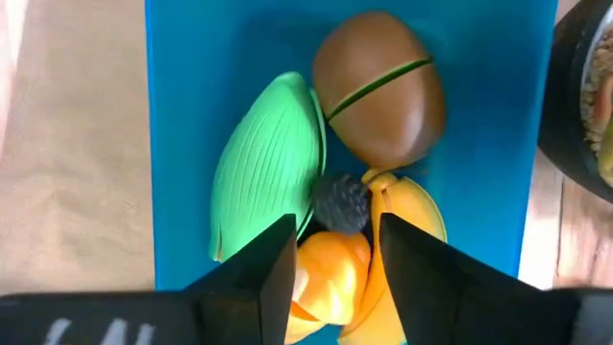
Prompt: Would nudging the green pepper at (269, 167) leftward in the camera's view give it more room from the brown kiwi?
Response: Yes

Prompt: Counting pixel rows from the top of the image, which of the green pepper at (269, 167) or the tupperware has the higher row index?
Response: The green pepper

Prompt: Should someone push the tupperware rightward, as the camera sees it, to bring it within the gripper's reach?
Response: Yes

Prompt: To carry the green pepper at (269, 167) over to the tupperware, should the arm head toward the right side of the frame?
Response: No

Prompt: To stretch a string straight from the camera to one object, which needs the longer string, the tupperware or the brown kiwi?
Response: The tupperware

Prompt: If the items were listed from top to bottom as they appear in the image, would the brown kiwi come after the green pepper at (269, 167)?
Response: No

